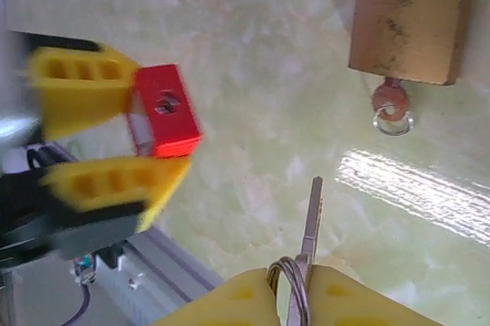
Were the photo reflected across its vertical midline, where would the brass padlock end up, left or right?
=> left
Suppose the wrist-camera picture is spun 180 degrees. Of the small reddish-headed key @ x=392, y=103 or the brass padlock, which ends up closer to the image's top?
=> the small reddish-headed key
